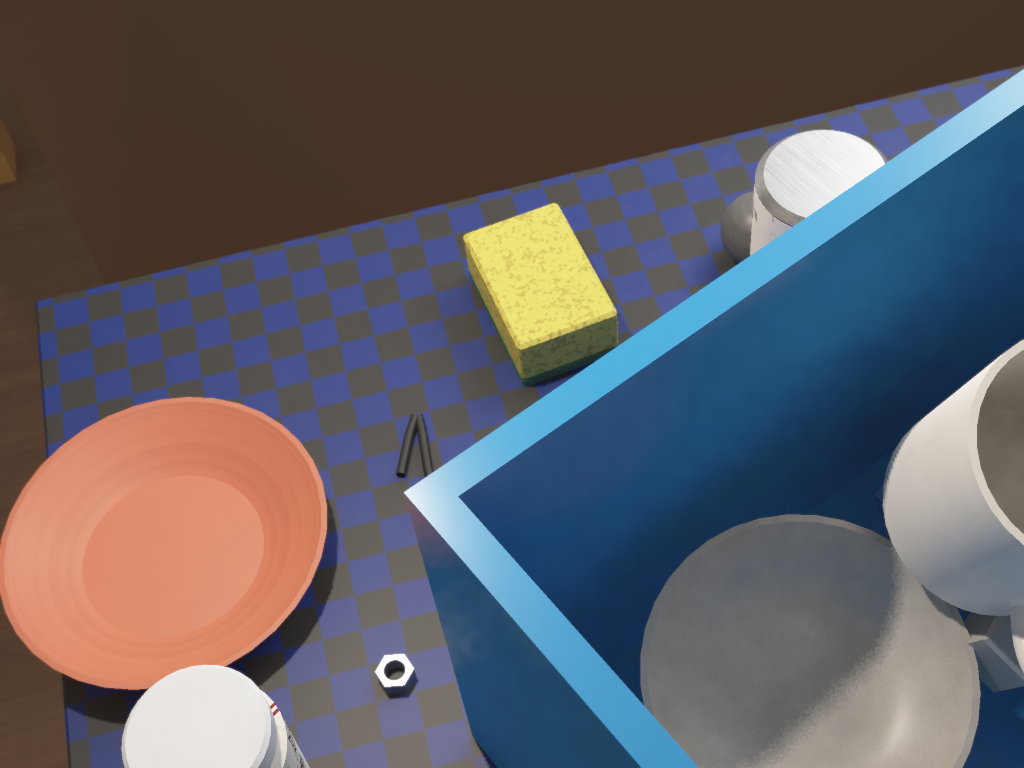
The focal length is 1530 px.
Query: Depth to the sponge located at (541,294), please.
Result: That's 81 centimeters.
Query: Find which of the plate located at (162,542) and point (723,311) lies farther from the camera.
Result: Looks like the plate located at (162,542).
Query: How far would I have to move to get from the bowl located at (808,654) to the sponge located at (541,294) in a straight line?
Result: I get 26 centimeters.
Query: Work out how far the bowl located at (808,654) is from the camera's viewpoint.
Result: 64 centimeters from the camera.
Query: Camera distance of the nut located at (391,664)?
Result: The depth is 73 centimeters.
Query: Is point (794,576) less than 100 centimeters out from the lens?
Result: Yes.
Query: Verify: point (849,724) has smaller depth from the camera than point (249,286).
Result: Yes.
Query: how far is it point (794,576) to point (185,288)
Result: Estimated: 41 centimeters.
